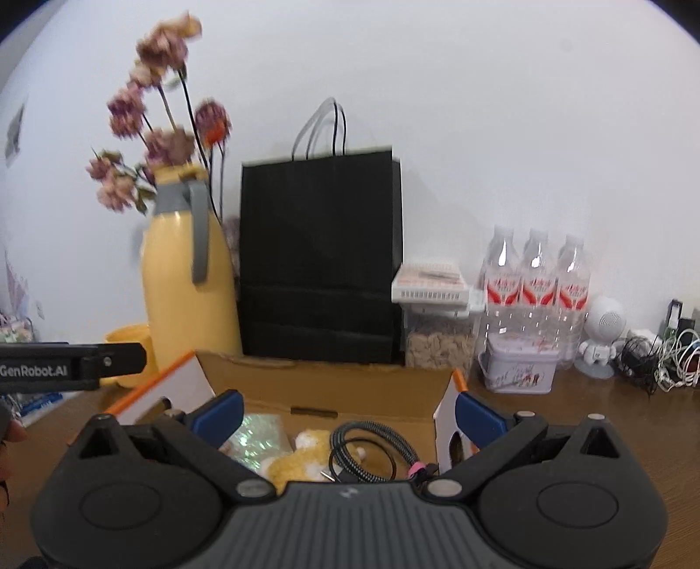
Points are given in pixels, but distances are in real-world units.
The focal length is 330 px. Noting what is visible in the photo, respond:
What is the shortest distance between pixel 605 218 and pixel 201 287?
0.654 m

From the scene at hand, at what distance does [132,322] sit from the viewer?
2.580ft

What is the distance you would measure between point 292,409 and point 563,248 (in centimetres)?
49.0

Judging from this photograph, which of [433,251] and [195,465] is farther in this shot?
[433,251]

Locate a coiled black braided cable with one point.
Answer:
(372, 451)

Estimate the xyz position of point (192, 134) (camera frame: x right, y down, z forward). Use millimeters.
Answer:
(-243, -280, 401)

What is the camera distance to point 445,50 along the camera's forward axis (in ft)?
1.346

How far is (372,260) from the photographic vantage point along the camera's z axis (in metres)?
0.441

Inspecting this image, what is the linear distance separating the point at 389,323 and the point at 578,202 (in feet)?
1.293

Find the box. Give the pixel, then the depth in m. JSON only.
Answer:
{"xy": [324, 385], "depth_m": 0.370}

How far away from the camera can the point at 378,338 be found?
1.539ft

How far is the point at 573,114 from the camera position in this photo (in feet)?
1.260

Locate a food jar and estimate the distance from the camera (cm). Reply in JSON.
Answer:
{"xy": [440, 344], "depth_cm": 43.3}

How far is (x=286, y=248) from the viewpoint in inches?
18.98

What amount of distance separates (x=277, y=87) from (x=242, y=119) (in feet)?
0.314

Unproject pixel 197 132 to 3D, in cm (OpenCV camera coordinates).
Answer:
(-22.5, -26.9, 38.3)

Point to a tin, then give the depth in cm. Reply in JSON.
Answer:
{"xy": [519, 366], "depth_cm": 40.3}

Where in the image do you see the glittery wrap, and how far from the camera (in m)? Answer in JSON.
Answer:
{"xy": [256, 438], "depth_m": 0.260}

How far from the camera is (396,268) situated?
455 mm

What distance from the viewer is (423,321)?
0.437 m

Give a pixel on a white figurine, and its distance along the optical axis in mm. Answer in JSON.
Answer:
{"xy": [604, 335], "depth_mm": 422}

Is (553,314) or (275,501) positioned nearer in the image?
(275,501)

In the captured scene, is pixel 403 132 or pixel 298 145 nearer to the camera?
pixel 403 132
